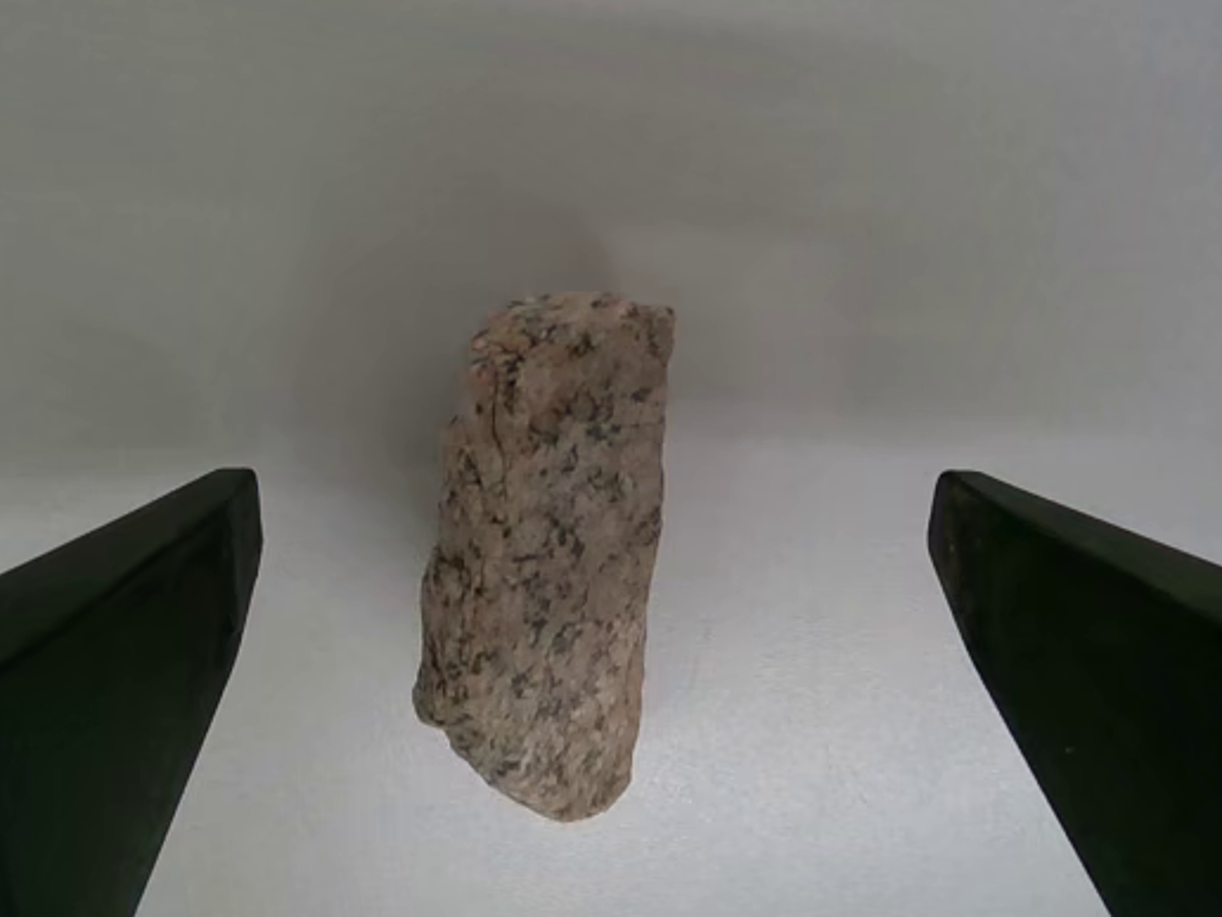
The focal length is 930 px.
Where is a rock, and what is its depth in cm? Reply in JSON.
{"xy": [538, 579], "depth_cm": 9.6}
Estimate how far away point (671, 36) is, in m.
0.129
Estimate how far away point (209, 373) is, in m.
0.128
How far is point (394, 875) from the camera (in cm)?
13.7
